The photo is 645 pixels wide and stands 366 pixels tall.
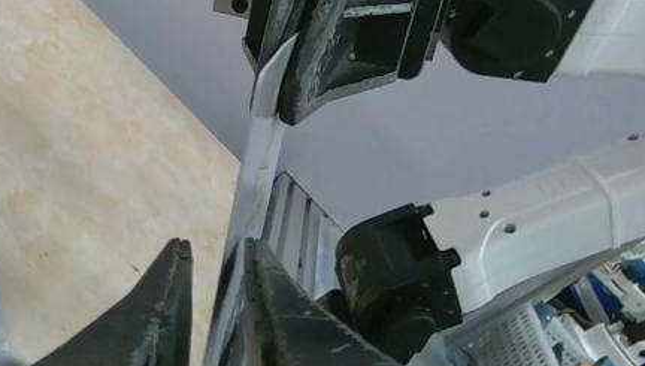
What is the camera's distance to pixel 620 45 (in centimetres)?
35.3

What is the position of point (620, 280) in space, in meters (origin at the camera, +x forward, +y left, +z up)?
(1.301, -0.541, -0.179)

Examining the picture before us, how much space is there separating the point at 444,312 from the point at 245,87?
0.391 m

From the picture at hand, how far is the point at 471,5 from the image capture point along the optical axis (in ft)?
0.989

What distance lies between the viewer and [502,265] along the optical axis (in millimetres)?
449

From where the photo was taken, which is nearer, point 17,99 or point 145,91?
point 17,99

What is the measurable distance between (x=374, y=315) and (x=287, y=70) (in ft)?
1.029

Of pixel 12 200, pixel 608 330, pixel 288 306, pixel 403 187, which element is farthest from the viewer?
pixel 608 330

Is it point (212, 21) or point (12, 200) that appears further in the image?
point (212, 21)

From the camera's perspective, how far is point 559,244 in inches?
17.68

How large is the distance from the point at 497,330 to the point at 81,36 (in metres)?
0.612

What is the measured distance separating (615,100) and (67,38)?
1.885 ft

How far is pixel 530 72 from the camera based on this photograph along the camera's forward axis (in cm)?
33.5

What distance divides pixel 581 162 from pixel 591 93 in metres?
0.310

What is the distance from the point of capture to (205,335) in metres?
0.452

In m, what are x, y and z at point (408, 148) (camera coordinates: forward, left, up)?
(0.779, -0.096, 0.040)

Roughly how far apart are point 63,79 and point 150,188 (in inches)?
4.60

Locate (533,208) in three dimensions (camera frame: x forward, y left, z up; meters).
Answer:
(0.450, -0.135, -0.016)

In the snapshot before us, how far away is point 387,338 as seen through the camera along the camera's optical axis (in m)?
0.438

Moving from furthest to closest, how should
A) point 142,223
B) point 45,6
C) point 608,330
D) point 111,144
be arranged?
point 608,330
point 45,6
point 111,144
point 142,223

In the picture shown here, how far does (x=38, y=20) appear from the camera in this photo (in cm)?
53.3

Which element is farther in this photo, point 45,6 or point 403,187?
point 403,187

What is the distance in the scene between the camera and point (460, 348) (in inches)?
34.08
